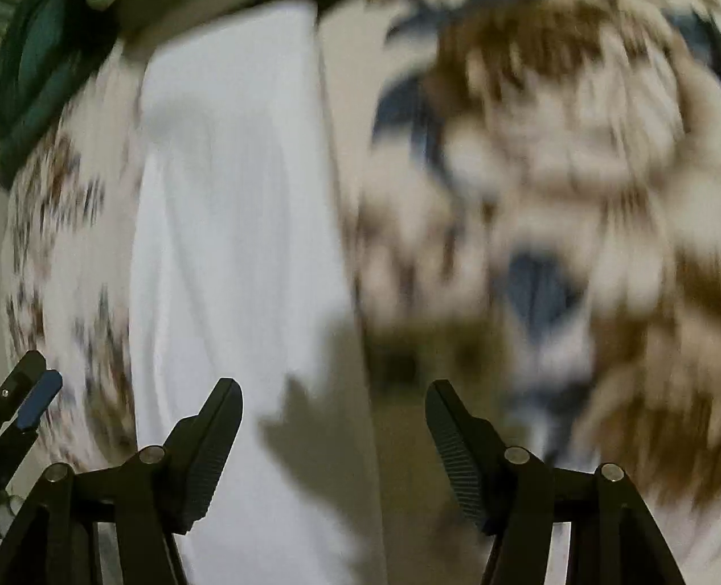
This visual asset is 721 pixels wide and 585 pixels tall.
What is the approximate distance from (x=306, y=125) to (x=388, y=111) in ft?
0.206

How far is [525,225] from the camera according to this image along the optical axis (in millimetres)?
181

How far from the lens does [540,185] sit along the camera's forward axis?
177mm

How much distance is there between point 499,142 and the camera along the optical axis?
0.611ft

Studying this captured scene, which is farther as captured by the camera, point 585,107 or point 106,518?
point 585,107

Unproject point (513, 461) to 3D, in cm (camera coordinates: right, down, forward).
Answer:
(3.5, 3.7, 6.7)

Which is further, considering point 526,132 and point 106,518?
point 526,132

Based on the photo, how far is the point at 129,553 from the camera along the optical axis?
3.6cm

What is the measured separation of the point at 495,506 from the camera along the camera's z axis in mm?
59

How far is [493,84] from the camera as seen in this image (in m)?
0.186

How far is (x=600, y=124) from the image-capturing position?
158 mm

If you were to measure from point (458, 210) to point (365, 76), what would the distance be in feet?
0.417

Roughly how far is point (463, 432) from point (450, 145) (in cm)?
17.4

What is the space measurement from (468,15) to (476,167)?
0.131 meters

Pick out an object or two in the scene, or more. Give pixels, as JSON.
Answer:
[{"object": "plain white cloth", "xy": [233, 248]}]

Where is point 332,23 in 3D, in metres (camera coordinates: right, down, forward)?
(-0.019, -0.237, 0.243)

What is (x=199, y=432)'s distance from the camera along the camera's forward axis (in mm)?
74

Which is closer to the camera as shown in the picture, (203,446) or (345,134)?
(203,446)
